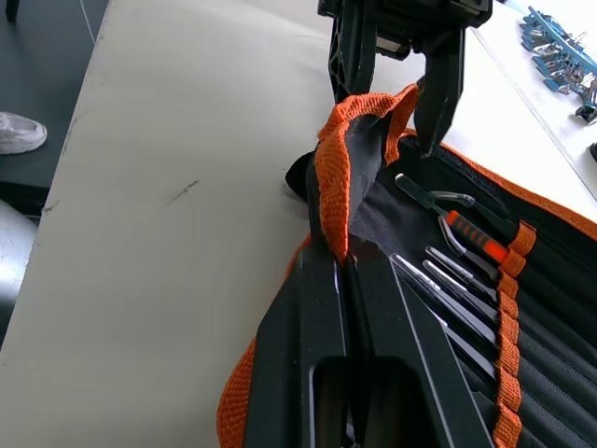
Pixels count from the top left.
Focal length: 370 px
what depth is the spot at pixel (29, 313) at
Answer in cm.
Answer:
10.4 cm
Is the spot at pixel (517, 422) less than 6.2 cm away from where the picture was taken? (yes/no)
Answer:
no
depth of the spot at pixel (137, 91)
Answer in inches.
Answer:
6.6 in
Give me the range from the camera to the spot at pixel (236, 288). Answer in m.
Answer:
0.133 m
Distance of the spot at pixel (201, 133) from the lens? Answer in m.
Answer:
0.168 m
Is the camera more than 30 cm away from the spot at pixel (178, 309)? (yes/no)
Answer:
no
